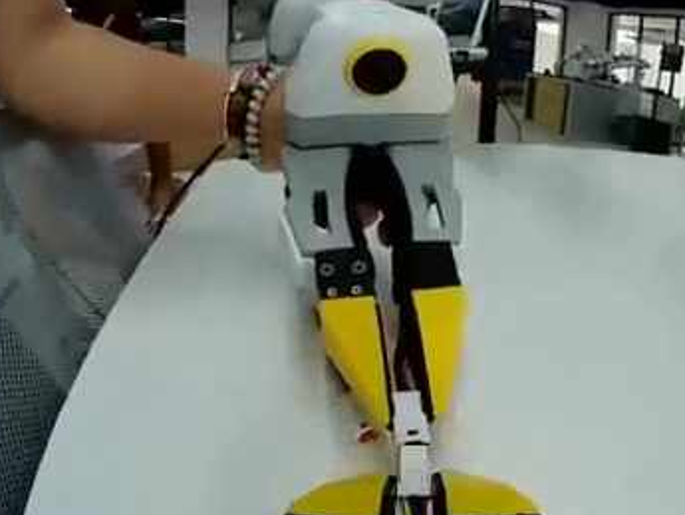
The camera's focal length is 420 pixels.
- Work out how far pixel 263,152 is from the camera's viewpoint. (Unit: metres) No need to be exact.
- 0.25 m
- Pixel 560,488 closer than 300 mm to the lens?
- yes
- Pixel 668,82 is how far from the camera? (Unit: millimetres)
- 3779 mm
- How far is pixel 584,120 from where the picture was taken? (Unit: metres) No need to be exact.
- 4.29 m
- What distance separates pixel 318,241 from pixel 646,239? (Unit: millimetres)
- 325 mm
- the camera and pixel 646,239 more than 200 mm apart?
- yes
